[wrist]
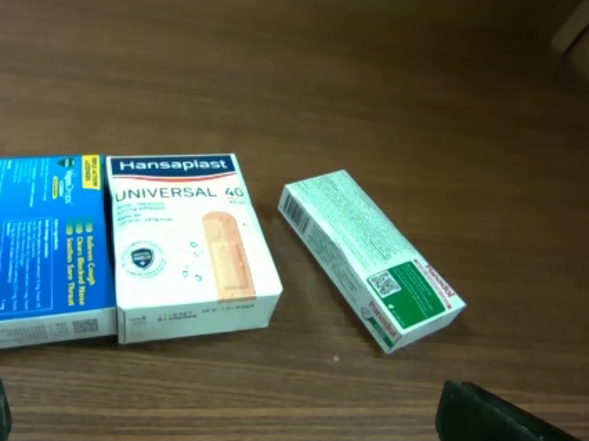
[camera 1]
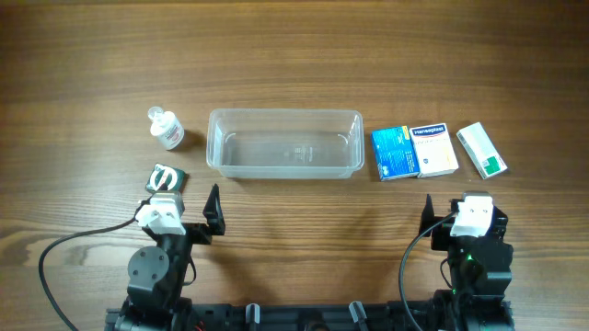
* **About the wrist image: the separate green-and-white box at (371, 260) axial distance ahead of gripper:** 158 mm.
